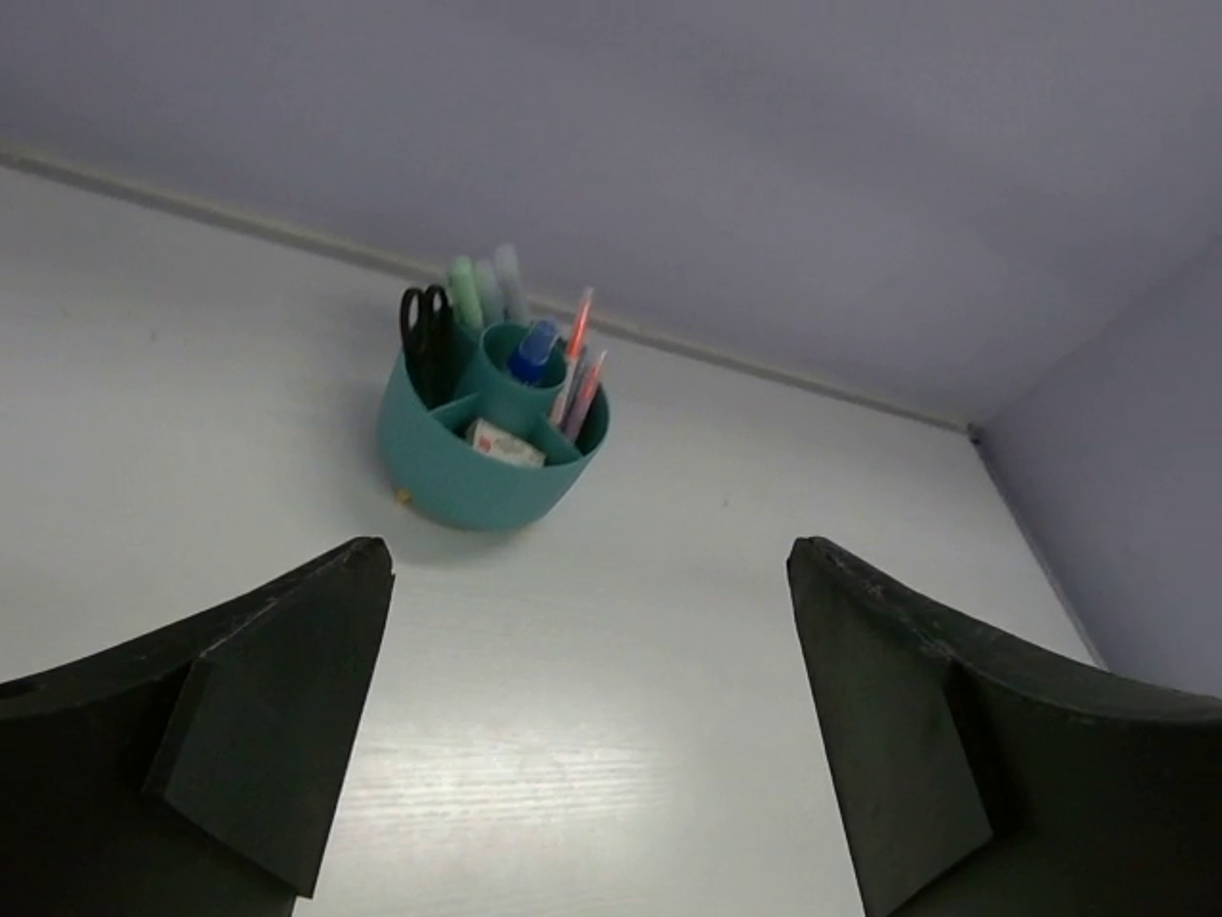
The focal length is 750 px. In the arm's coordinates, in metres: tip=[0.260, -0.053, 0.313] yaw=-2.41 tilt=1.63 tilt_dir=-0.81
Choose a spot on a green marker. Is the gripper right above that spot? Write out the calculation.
Green marker: at (466, 295)
Spot straight below the gripper: (317, 901)
Gap right in the picture ~ -0.010 m (measured in the arm's xy plane; from this camera angle, the point appears right of the landing spot)
Gap up in the picture ~ 0.339 m
Picture right, in the arm's axes = (cos(yaw), sin(yaw)) = (cos(-2.41), sin(-2.41)) = (-0.744, -0.668)
Picture up, in the arm's axes = (-sin(yaw), cos(yaw)) = (0.668, -0.744)
Move = gap right * picture right + gap up * picture up = -0.010 * (-0.744, -0.668) + 0.339 * (0.668, -0.744) = (0.234, -0.246) m
Target = tip + move = (0.260, -0.053) + (0.234, -0.246) = (0.494, -0.299) m
Length of the move = sqrt(0.234**2 + (-0.246)**2) = 0.340 m
Lined up (within 0.02 m)? 0.340 >= 0.02, so no
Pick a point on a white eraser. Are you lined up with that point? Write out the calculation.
White eraser: at (506, 447)
Spot straight below the gripper: (317, 901)
Gap right in the picture ~ 0.041 m
Gap up in the picture ~ 0.247 m
Picture right, in the arm's axes = (cos(yaw), sin(yaw)) = (cos(-2.41), sin(-2.41)) = (-0.744, -0.668)
Picture up, in the arm's axes = (-sin(yaw), cos(yaw)) = (0.668, -0.744)
Move = gap right * picture right + gap up * picture up = 0.041 * (-0.744, -0.668) + 0.247 * (0.668, -0.744) = (0.134, -0.211) m
Target = tip + move = (0.260, -0.053) + (0.134, -0.211) = (0.394, -0.264) m
Length of the move = sqrt(0.134**2 + (-0.211)**2) = 0.250 m
Lined up (within 0.02 m)? 0.250 >= 0.02, so no
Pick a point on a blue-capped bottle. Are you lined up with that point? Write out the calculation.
Blue-capped bottle: at (535, 354)
Spot straight below the gripper: (317, 901)
Gap right in the picture ~ 0.039 m
Gap up in the picture ~ 0.289 m
Picture right, in the arm's axes = (cos(yaw), sin(yaw)) = (cos(-2.41), sin(-2.41)) = (-0.744, -0.668)
Picture up, in the arm's axes = (-sin(yaw), cos(yaw)) = (0.668, -0.744)
Move = gap right * picture right + gap up * picture up = 0.039 * (-0.744, -0.668) + 0.289 * (0.668, -0.744) = (0.164, -0.241) m
Target = tip + move = (0.260, -0.053) + (0.164, -0.241) = (0.424, -0.294) m
Length of the move = sqrt(0.164**2 + (-0.241)**2) = 0.292 m
Lined up (within 0.02 m)? 0.292 >= 0.02, so no
